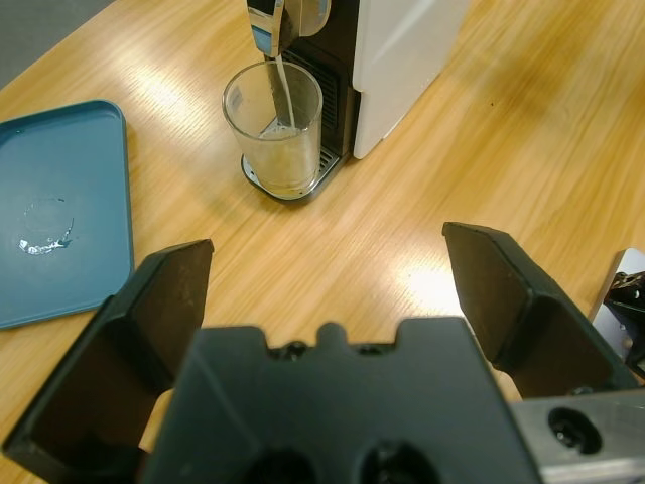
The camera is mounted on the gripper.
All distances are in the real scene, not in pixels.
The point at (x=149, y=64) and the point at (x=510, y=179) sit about forty-five centimetres from each other.
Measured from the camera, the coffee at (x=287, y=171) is twenty-six centimetres away.
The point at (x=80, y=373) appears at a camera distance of six centimetres.
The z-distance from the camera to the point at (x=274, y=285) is twenty-nine centimetres.
